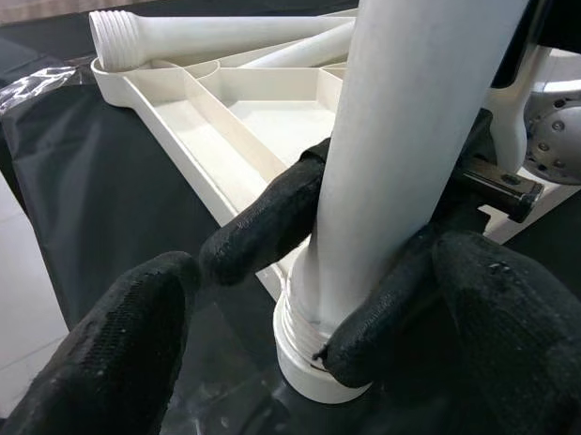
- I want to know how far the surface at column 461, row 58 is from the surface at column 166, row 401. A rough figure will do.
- 4 inches
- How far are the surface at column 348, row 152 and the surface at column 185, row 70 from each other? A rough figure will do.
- 12 inches
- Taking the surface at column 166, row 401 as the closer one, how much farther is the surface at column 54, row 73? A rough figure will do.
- 15 inches
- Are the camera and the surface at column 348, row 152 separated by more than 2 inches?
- Yes
